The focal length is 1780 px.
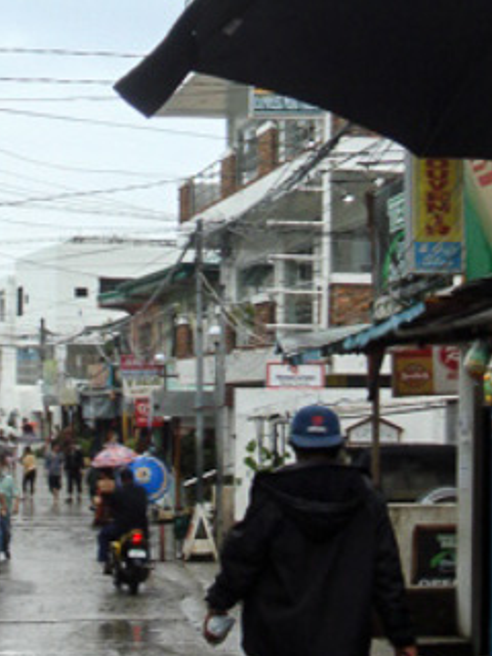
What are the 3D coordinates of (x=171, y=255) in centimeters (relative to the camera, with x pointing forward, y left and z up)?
(7050, 294, 284)

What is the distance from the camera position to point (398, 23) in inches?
174

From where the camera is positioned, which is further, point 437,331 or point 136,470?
point 136,470

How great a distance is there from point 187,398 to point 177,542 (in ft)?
24.2

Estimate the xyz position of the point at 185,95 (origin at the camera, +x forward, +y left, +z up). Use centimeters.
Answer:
(3945, 133, 504)

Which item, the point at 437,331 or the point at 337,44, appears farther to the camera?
the point at 437,331

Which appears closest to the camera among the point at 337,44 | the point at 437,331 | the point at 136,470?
the point at 337,44

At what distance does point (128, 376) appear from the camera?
40539mm

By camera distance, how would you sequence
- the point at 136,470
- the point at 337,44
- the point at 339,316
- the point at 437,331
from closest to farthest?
1. the point at 337,44
2. the point at 437,331
3. the point at 136,470
4. the point at 339,316

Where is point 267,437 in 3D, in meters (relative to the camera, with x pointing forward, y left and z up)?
(30.87, -0.37, -1.89)

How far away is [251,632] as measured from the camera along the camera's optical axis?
24.0 feet

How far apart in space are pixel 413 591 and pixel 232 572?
7817mm

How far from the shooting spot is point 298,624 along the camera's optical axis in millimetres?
7227

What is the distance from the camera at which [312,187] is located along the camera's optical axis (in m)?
35.9

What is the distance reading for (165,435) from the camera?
5242 centimetres

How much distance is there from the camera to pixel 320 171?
2846 centimetres

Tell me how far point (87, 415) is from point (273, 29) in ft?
191

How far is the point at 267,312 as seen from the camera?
136ft

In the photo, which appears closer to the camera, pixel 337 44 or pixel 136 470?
pixel 337 44

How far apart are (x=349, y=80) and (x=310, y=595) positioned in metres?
3.22

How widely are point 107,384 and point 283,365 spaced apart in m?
39.6

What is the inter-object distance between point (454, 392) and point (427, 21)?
1234cm

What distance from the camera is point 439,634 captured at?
49.7 ft
